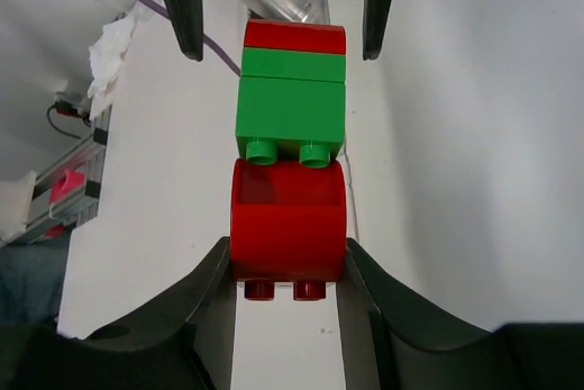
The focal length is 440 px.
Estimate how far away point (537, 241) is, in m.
0.298
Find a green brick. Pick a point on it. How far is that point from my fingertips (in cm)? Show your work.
Where the fingertips would meet: at (287, 250), depth ≈ 14.9 cm
Green brick: at (266, 63), depth ≈ 13.2 cm
Ahead = object depth − fingertip depth = 13.2 − 14.9 = -1.7 cm
Right of the fingertips ≈ -0.6 cm
Down from the fingertips ≈ -5.8 cm
Total distance = √(ahead² + right² + down²) = √((-1.7)² + (-0.6)² + (-5.8)²) = 6.1 cm
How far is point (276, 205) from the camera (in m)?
0.122
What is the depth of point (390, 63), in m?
0.427
